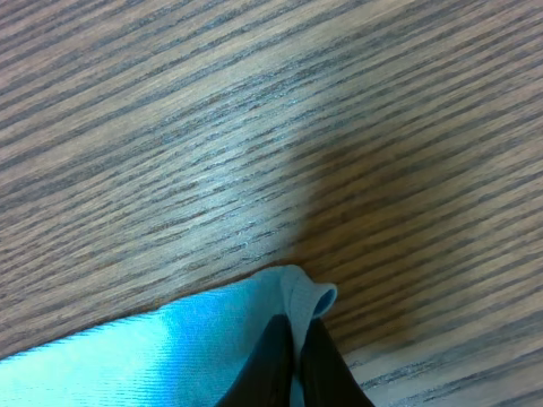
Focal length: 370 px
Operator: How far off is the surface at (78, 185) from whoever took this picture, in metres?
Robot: Looks like 0.102 m.
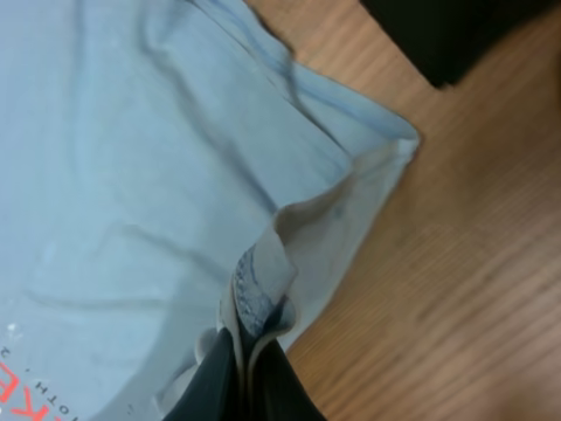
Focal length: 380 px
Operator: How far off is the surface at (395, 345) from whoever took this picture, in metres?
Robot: Looks like 0.258 m.
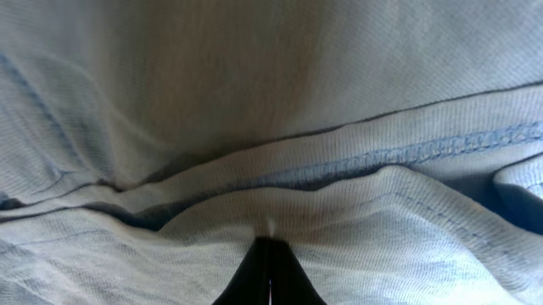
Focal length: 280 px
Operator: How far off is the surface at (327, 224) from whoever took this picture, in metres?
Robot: Looks like 0.085 m.
